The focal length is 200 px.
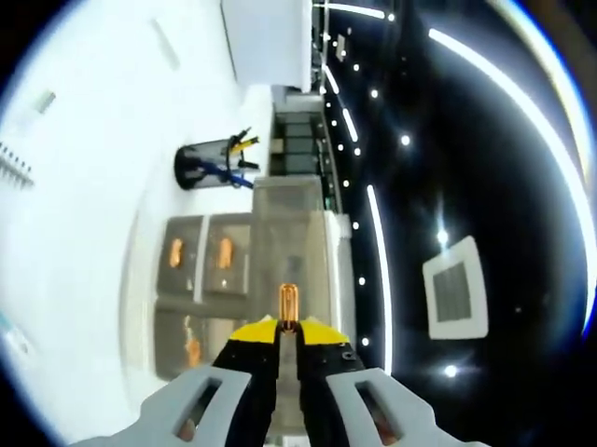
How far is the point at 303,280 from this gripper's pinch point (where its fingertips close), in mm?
36

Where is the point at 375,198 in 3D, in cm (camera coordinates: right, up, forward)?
(167.6, 63.5, 372.3)

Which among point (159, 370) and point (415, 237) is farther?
point (415, 237)

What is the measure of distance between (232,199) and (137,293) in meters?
0.425

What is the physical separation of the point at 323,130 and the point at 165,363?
6567 millimetres

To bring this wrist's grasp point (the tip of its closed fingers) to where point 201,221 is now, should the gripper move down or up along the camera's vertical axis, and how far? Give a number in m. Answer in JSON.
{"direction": "up", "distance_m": 0.067}

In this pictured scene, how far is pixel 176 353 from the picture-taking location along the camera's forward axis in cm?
16.8

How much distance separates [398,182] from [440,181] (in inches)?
41.36

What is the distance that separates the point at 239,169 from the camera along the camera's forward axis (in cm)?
27.7

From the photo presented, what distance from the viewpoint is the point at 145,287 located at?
18.4 cm

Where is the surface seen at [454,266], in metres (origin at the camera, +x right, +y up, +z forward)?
(1.584, -0.358, 1.427)

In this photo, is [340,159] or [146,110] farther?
[340,159]

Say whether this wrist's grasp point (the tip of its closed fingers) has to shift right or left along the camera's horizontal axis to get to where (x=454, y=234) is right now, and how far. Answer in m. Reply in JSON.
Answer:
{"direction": "right", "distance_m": 1.933}

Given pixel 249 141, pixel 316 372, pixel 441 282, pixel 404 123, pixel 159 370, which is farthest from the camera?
pixel 404 123

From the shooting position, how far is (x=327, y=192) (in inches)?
212.47

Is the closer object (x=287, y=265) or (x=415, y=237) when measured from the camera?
(x=287, y=265)

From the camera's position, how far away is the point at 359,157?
4396 millimetres

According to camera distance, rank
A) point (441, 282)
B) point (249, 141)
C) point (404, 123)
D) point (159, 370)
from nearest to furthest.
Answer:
point (159, 370), point (249, 141), point (441, 282), point (404, 123)

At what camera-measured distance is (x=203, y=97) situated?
31.5 cm

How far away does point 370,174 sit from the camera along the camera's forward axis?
3992mm

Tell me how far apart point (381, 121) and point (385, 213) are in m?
1.898

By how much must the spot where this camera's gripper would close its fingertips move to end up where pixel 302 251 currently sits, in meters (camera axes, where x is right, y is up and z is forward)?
(-0.003, 0.037, 0.042)

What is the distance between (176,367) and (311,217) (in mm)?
232

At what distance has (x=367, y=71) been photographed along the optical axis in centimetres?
330.6

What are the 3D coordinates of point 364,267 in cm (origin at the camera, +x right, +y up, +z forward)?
(177.9, -93.4, 462.9)

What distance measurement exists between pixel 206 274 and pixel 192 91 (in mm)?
328

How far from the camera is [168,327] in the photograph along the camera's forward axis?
0.180 m
